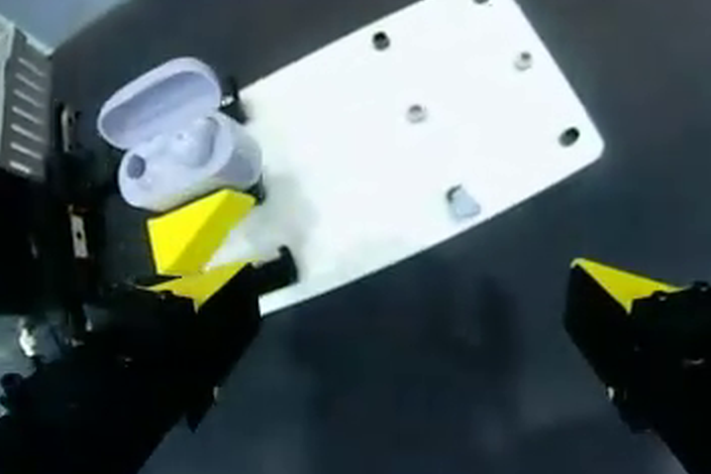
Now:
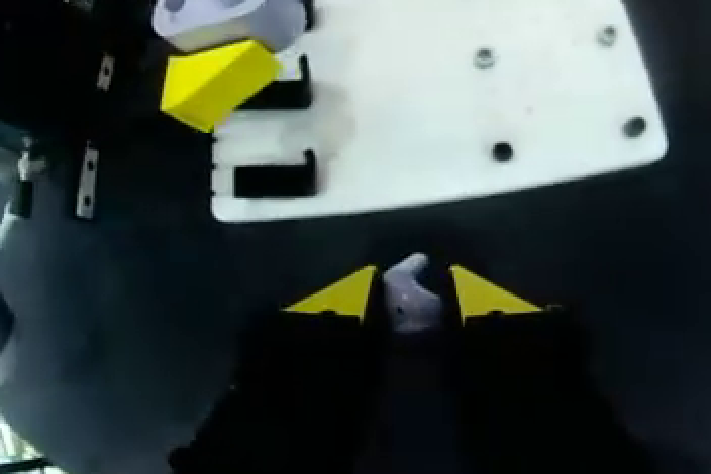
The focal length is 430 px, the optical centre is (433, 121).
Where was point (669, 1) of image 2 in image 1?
[572, 8]
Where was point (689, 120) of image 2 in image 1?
[619, 114]
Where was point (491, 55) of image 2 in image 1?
[421, 108]
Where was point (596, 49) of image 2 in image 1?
[516, 75]
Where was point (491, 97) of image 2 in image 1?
[433, 148]
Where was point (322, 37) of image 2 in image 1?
[256, 129]
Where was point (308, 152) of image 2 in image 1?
[282, 247]
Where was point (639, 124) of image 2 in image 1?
[572, 132]
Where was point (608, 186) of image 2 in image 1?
[560, 197]
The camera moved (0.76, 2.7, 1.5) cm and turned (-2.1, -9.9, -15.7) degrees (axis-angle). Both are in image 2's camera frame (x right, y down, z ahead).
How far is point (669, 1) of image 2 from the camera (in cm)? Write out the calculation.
Same point in image 1: (572, 8)
Lens distortion: too large to triangulate
Estimated depth ≈ 25.2 cm
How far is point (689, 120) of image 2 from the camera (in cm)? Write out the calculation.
Same point in image 1: (619, 114)
Lens distortion: too large to triangulate
Estimated depth ≈ 22.7 cm
